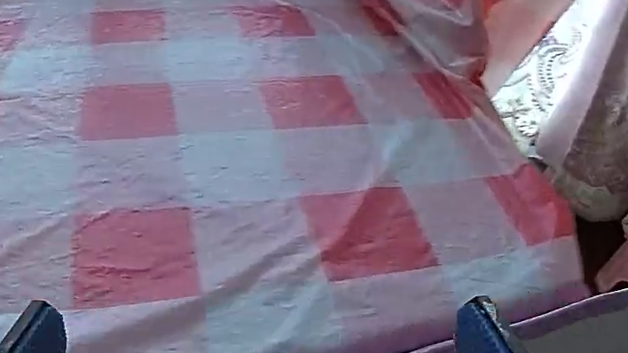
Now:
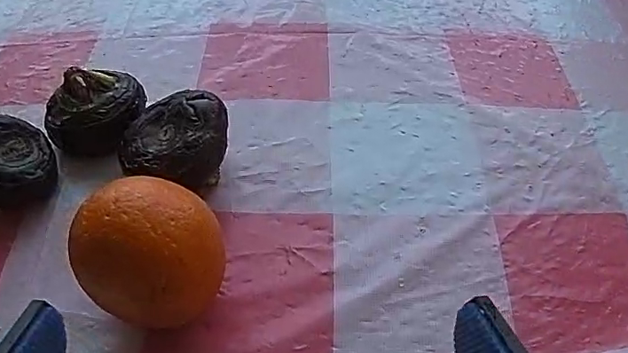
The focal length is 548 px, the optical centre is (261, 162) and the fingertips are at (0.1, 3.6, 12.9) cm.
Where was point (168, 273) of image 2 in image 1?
out of view
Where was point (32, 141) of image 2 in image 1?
out of view
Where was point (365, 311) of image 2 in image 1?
out of view
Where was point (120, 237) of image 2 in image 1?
out of view
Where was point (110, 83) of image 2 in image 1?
out of view
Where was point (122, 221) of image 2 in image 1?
out of view
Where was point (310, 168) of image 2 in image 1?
out of view
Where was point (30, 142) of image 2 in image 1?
out of view
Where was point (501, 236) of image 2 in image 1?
[75, 229]
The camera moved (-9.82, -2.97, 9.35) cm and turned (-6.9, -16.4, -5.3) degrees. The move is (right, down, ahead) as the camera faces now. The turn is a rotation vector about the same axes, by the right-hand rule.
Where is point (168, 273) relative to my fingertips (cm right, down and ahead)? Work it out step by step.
Same point in image 1: out of view, so can't triangulate
Depth: about 13.5 cm
Right of the camera = (x - centre x) * depth / focal length = (168 - 261) * 13.5 / 548 = -2.3 cm
Down from the camera = (y - centre y) * depth / focal length = (273 - 162) * 13.5 / 548 = 2.7 cm
From the fingertips = (right, down, depth) - fingertips = (-2.3, 2.7, 13.5) - (0.1, 3.6, 12.9) = (-2.4, -0.9, 0.6) cm
Between the fingers? maybe
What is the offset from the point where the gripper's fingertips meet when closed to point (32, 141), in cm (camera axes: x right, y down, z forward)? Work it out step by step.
Same point in image 1: out of view, so can't triangulate
Depth: about 19.4 cm
Right of the camera: about -8.7 cm
Down from the camera: about -0.8 cm
From the fingertips = (right, down, depth) - fingertips = (-8.7, -0.8, 19.4) - (0.1, 3.6, 12.9) = (-8.8, -4.4, 6.5) cm
Between the fingers? no
